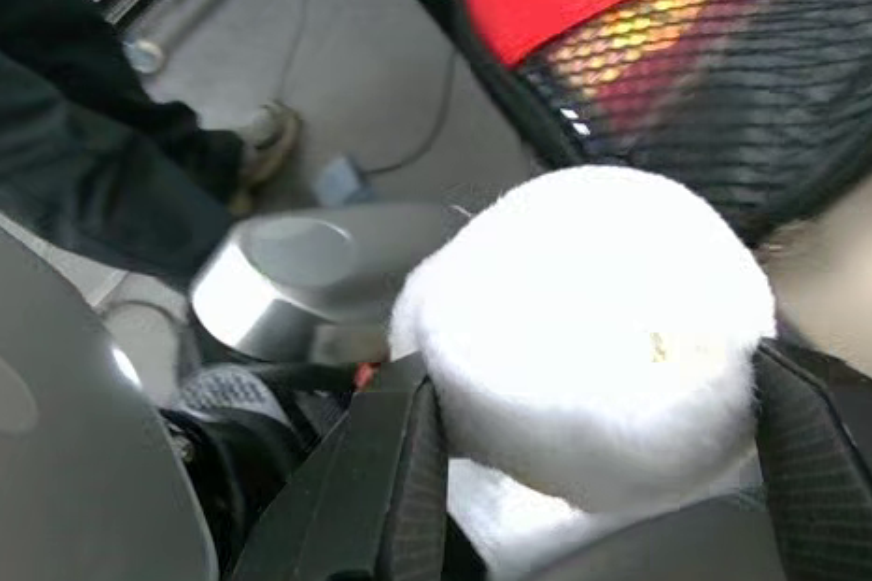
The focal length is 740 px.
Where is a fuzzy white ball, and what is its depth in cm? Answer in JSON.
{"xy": [587, 303], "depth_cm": 8.9}
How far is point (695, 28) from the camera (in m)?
0.175
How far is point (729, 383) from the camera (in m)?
0.090
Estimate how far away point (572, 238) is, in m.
0.093
